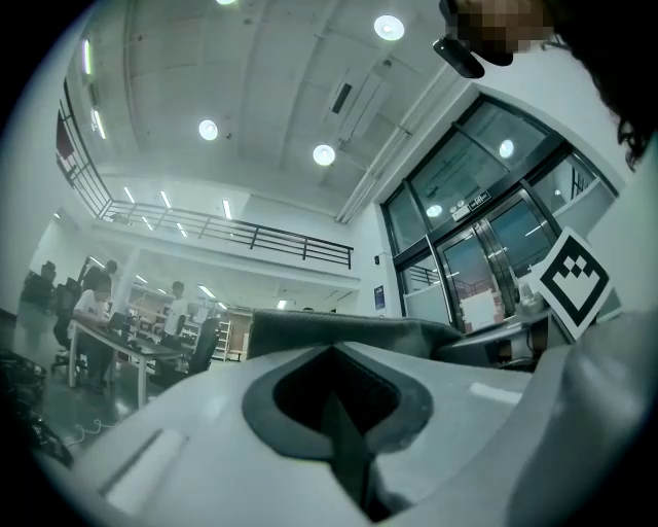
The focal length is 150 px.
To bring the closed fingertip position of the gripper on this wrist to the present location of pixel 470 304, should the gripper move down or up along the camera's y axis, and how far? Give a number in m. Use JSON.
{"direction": "down", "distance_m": 0.433}

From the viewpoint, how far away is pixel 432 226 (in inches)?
90.25

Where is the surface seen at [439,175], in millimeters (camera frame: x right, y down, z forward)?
(1987, -1597, 2196)

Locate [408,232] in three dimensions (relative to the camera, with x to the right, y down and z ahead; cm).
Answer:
(156.3, -63.1, 279.3)

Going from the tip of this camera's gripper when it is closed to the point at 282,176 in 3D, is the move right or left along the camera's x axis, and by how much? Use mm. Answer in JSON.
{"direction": "left", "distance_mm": 1320}

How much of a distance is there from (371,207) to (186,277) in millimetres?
4941

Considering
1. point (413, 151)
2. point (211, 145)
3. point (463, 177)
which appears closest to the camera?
point (463, 177)

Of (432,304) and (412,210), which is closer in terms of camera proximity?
(432,304)

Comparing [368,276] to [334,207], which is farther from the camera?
[334,207]

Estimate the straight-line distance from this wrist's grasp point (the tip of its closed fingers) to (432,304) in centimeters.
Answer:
251.5

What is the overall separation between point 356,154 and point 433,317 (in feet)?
12.233

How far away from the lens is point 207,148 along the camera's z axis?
2910mm

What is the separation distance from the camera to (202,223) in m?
2.959

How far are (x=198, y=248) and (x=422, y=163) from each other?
15.290ft

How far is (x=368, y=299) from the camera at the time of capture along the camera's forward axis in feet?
9.888

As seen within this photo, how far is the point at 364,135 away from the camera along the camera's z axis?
2.790 metres

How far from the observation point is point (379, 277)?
9.276ft

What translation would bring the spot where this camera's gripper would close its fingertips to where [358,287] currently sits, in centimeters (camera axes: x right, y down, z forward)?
(65.5, 47.1, 329.1)

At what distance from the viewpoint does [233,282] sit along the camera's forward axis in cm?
327.6

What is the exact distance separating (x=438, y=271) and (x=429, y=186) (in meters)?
1.665

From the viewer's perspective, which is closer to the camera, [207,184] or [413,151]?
[413,151]

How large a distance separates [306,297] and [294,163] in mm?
3771

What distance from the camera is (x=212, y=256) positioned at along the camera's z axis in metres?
2.506

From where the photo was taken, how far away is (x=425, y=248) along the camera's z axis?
2.253 m

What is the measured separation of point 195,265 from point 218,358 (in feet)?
15.408

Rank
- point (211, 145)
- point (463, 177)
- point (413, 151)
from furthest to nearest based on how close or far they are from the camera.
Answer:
point (211, 145) > point (413, 151) > point (463, 177)

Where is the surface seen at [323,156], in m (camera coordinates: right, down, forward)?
(-0.114, -2.289, 2.903)
